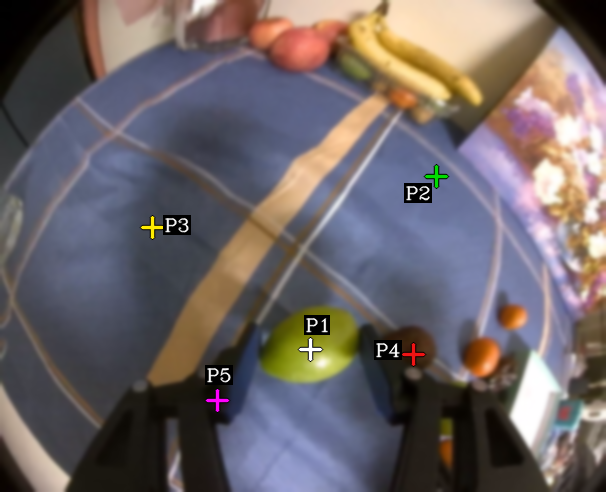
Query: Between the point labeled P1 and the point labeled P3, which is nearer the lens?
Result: point labeled P1
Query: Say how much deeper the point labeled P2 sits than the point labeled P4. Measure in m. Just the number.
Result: 0.085
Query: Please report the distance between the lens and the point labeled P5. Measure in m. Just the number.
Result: 0.062
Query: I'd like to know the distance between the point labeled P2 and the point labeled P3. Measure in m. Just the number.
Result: 0.281
